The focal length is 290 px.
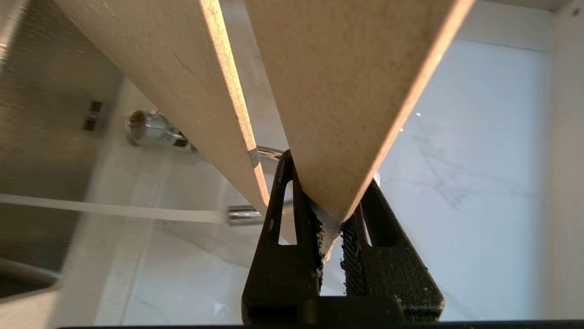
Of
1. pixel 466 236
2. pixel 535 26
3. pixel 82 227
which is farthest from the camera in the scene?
pixel 535 26

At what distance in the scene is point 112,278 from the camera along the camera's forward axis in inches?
19.52

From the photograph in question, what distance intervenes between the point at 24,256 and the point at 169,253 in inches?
7.72

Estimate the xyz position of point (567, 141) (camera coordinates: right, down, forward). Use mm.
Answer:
(490, -41, 518)

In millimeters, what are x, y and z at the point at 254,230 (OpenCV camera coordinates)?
(-68, 117, 524)

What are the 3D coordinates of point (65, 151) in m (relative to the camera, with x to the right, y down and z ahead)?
(-0.354, -0.022, 0.454)

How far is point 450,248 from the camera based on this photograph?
508 mm

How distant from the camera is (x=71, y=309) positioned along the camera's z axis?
0.424m

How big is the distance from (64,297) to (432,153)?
63.1cm

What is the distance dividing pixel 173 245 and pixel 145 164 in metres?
0.155

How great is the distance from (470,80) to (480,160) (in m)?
0.161

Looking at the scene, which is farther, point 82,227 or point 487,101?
point 487,101

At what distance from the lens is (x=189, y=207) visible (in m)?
0.534

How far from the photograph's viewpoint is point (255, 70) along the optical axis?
585 millimetres

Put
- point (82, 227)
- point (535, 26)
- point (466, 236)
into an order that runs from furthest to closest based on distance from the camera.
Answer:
1. point (535, 26)
2. point (466, 236)
3. point (82, 227)

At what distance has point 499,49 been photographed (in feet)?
1.931

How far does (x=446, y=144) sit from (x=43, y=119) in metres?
0.690

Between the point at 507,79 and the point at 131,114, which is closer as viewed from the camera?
the point at 131,114

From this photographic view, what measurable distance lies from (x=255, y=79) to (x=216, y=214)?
1.068 ft

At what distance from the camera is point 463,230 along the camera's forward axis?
1.686 feet

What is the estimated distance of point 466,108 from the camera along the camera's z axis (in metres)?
0.562

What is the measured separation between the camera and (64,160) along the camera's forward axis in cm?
45.1
